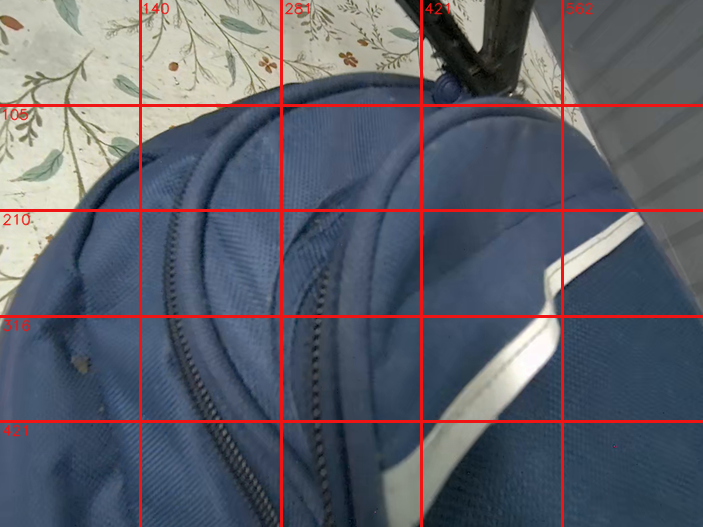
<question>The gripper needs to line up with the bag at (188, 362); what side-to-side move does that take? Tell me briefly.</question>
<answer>That's 1.7 inches left.</answer>
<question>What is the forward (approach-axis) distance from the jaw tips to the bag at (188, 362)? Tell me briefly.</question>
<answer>Approximately 1.1 inches.</answer>
